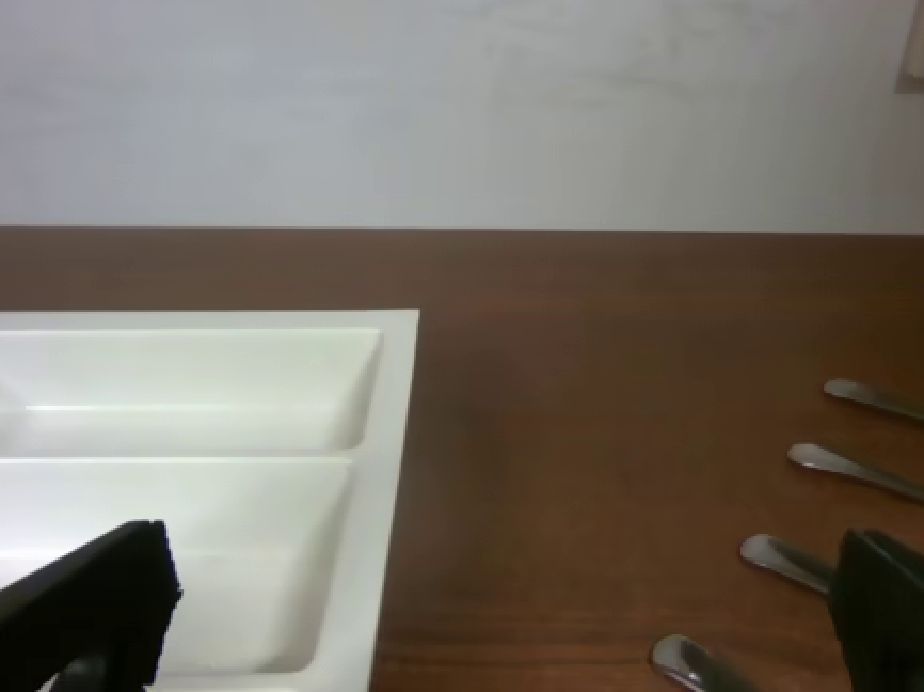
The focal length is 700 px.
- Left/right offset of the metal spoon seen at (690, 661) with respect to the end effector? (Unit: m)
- 0.072 metres right
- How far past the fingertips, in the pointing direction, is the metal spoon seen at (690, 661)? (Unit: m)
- 0.110 metres
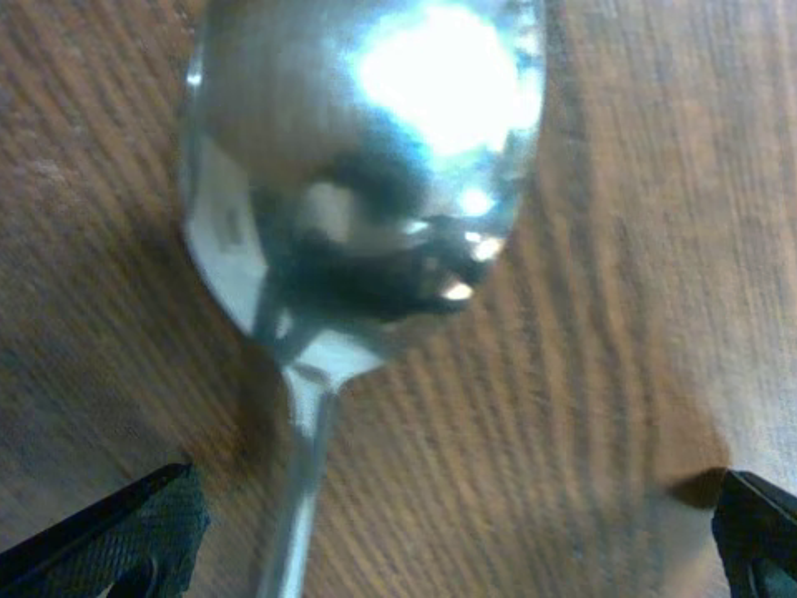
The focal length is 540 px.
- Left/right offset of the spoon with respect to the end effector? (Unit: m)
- 0.012 metres left
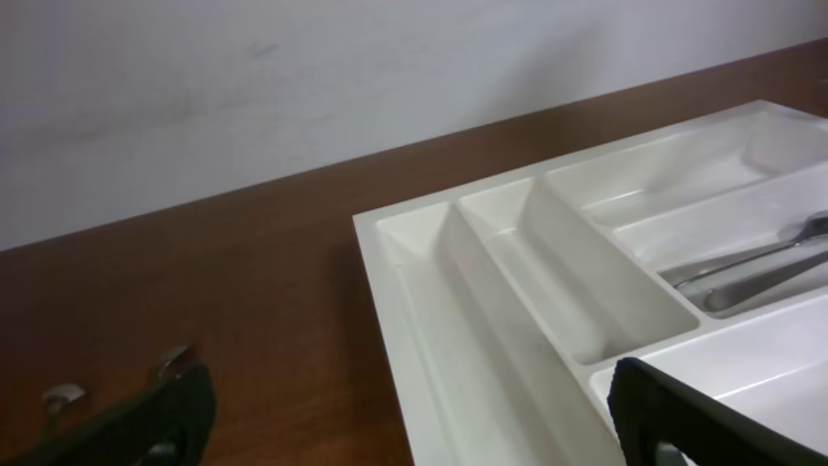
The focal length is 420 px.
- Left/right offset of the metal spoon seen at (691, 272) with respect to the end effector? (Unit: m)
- 0.211 metres right
